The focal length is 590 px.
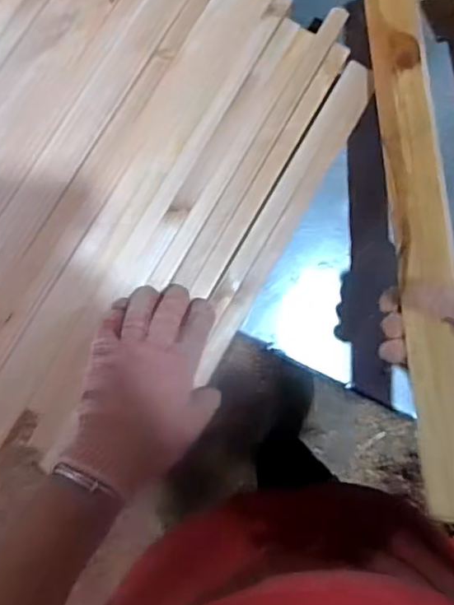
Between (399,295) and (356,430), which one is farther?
(356,430)

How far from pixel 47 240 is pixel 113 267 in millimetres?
67

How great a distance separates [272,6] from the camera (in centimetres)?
57.5

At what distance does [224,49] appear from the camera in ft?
1.89

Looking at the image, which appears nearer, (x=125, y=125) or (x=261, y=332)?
(x=125, y=125)

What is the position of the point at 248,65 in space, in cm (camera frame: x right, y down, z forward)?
(2.1, -24.2, 57.5)

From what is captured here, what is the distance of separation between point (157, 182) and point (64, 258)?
0.375 ft

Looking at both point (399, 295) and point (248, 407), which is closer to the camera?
point (399, 295)

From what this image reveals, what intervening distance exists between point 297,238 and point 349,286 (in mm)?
77

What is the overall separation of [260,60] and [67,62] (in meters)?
0.19

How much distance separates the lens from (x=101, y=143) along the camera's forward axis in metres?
0.56

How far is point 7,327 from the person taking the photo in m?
0.56

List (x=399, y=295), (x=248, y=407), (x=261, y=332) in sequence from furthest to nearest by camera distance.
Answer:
1. (x=248, y=407)
2. (x=261, y=332)
3. (x=399, y=295)

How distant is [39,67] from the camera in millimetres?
562

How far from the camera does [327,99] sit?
0.58 metres

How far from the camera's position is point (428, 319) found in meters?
0.50

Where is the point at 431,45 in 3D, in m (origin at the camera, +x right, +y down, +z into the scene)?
(0.238, -0.298, 0.641)

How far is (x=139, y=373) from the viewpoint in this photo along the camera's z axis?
1.637 feet

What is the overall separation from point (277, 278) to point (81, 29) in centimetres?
32.3

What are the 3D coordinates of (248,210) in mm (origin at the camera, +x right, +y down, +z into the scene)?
(21, -91, 570)

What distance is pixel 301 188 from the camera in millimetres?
572

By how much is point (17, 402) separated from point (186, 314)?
172 mm

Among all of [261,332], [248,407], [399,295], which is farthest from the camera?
[248,407]
